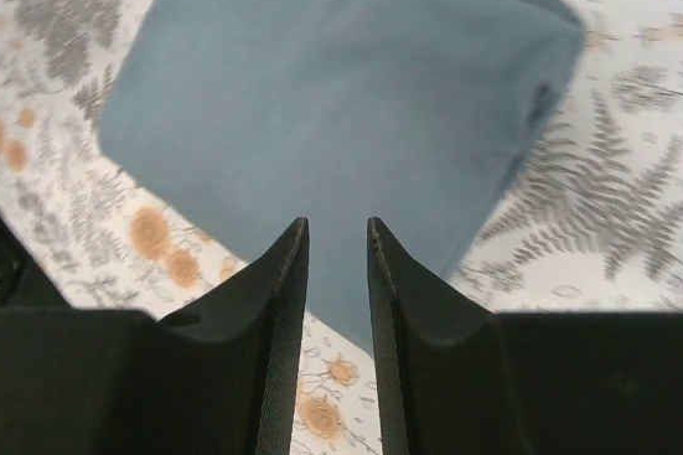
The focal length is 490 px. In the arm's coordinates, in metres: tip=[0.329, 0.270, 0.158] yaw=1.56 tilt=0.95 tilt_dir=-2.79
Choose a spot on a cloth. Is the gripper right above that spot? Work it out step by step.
Cloth: at (334, 72)
Spot straight below the gripper: (452, 196)
Offset right in the picture ≈ -0.073 m
Offset up in the picture ≈ 0.075 m
Picture right, in the arm's axes = (cos(yaw), sin(yaw)) = (cos(1.56), sin(1.56)) = (0.011, 1.000)
Picture up, in the arm's axes = (-sin(yaw), cos(yaw)) = (-1.000, 0.011)
Move = offset right × picture right + offset up × picture up = -0.073 × (0.011, 1.000) + 0.075 × (-1.000, 0.011) = (-0.076, -0.072) m
New position = tip + move = (0.329, 0.270) + (-0.076, -0.072) = (0.253, 0.198) m
Length of the move = √((-0.076)² + (-0.072)²) = 0.105 m
Lined up (within 0.02 m)? 0.105 ≥ 0.02, so no
